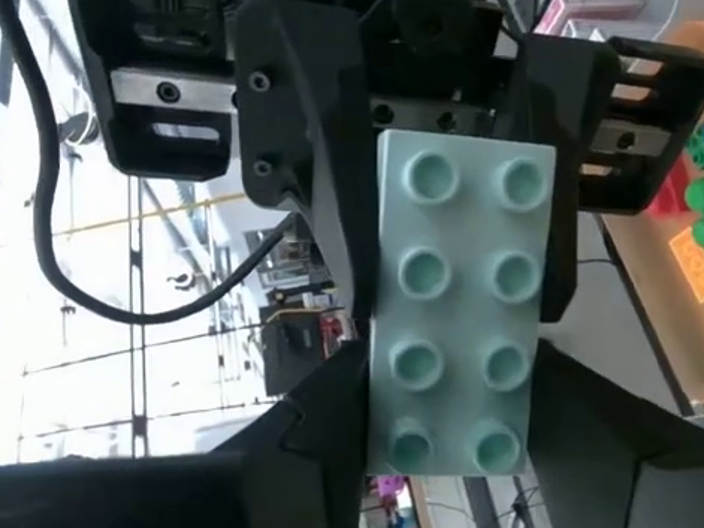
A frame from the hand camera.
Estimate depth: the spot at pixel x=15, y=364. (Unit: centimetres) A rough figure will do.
366
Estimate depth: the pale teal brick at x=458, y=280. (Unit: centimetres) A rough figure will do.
8
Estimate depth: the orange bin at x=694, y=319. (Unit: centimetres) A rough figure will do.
42
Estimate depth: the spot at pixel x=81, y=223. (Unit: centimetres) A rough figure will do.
393
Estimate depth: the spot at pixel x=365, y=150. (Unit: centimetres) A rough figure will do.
9
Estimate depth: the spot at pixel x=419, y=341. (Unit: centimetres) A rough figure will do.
8
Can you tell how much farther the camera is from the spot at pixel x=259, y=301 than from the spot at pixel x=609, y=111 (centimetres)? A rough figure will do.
410
